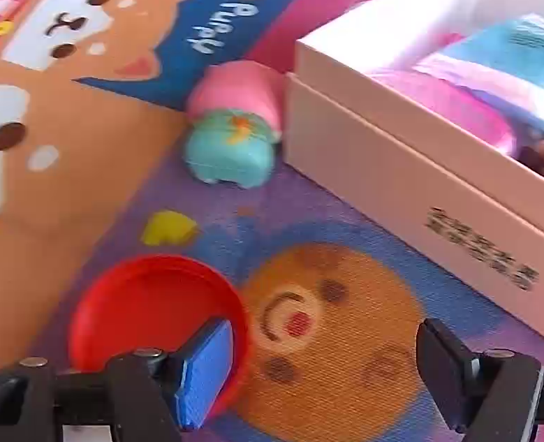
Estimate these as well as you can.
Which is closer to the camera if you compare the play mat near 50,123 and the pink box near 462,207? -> pink box
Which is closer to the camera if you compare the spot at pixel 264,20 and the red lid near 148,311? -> red lid near 148,311
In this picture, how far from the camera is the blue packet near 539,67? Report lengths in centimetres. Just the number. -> 21.1
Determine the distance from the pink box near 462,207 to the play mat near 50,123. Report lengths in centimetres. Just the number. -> 21.7
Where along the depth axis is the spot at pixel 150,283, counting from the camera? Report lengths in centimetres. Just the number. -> 19.4
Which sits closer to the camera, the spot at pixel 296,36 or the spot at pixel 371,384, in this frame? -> spot at pixel 371,384
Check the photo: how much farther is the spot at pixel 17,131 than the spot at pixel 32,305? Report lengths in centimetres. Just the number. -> 6.2
